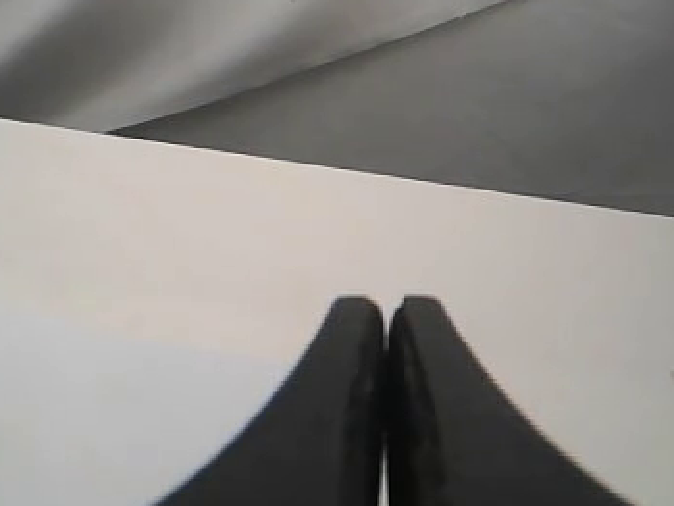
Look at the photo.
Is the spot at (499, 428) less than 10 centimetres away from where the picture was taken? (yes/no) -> yes
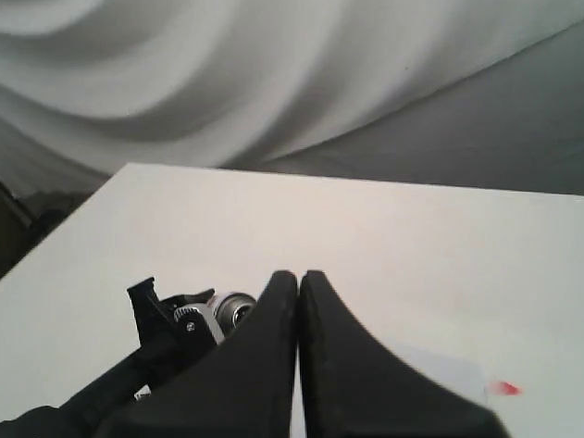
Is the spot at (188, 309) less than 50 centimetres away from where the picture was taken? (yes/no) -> yes
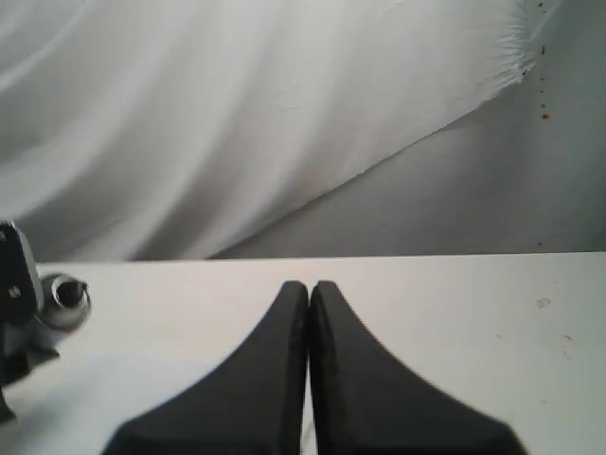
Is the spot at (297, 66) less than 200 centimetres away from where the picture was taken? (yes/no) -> yes
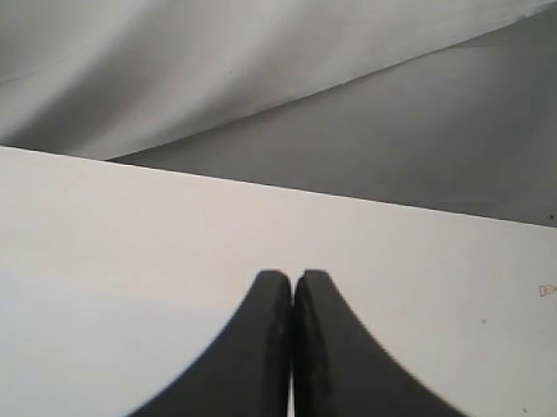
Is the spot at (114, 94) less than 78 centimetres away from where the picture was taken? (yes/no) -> no
